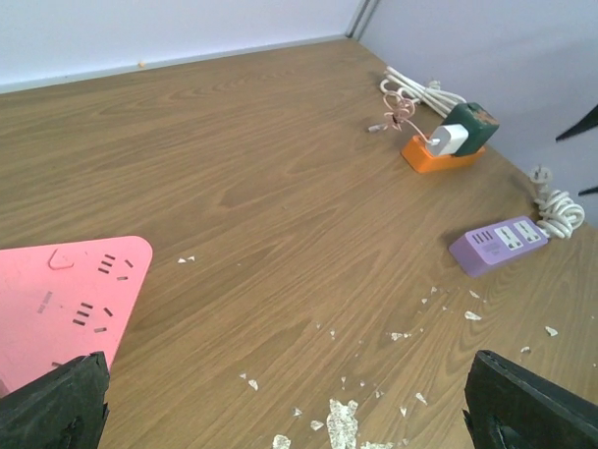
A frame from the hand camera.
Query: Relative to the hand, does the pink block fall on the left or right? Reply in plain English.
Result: The answer is left.
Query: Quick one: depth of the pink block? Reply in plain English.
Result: I'd say 24.6 centimeters.
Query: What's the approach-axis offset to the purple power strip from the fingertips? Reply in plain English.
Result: Close to 34.6 centimeters.
